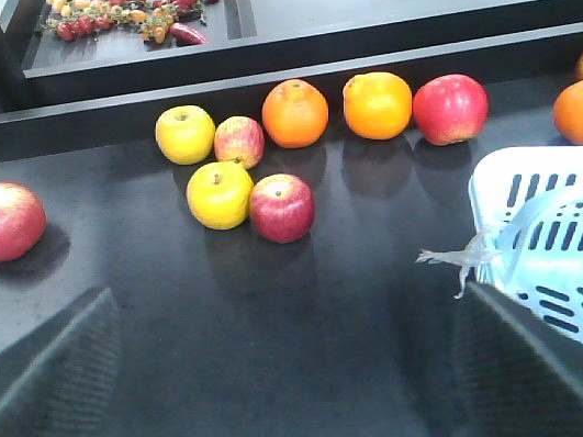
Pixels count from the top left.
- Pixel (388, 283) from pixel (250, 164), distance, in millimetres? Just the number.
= 242
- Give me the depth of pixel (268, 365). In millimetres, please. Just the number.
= 545
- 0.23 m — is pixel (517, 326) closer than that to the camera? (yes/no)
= Yes
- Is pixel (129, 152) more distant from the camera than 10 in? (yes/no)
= Yes
